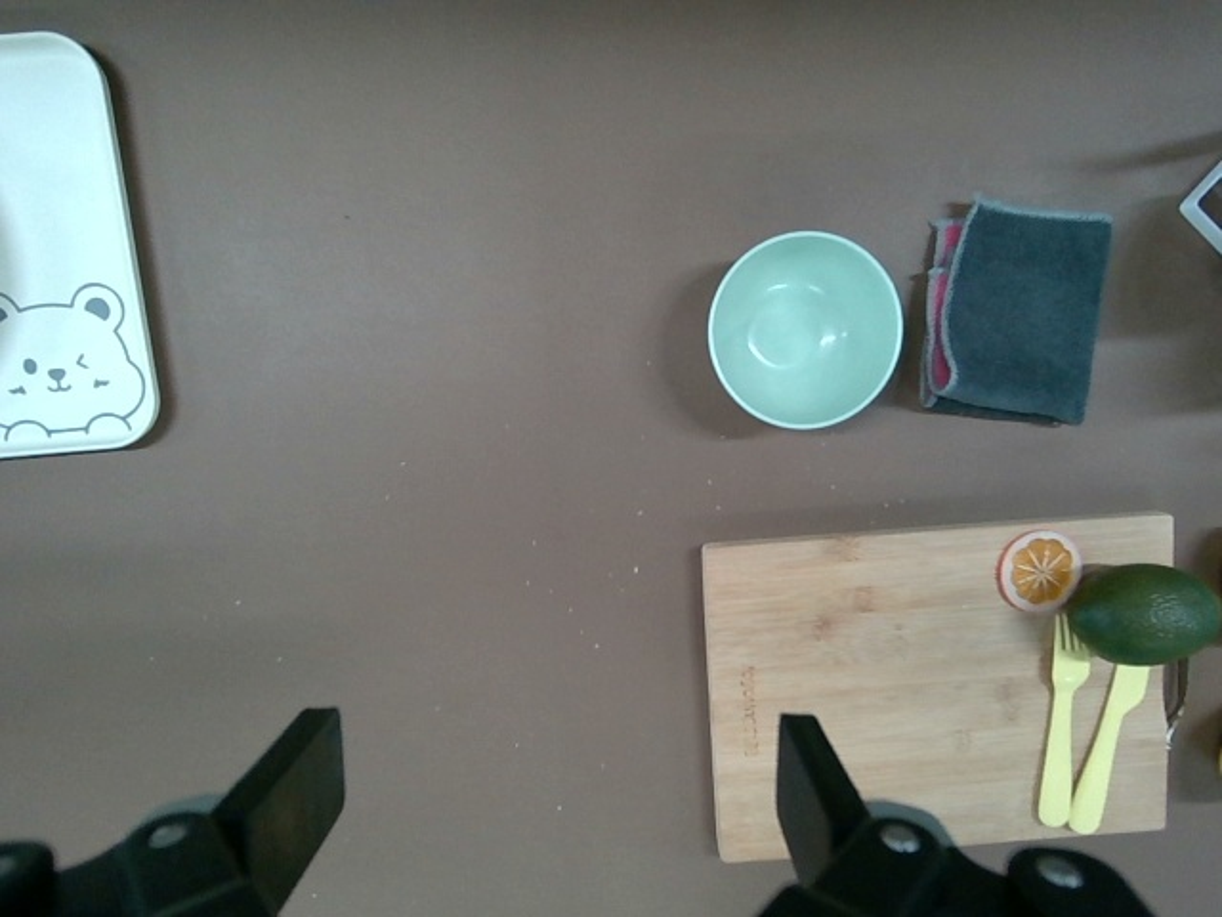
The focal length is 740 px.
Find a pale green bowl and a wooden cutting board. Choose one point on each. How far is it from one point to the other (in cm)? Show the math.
Pale green bowl: pixel (804, 319), depth ≈ 49.2 cm
Wooden cutting board: pixel (884, 635), depth ≈ 51.9 cm
Difference in the image plane ≈ 22.6 cm
Depth difference = 51.9 - 49.2 = 2.7 cm
Straight-line distance = √(difference in the image plane² + depth difference²) = √(22.6² + 2.7²) = 22.8 cm
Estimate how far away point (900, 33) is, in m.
0.485
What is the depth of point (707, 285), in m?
0.503
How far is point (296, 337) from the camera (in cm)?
50.5
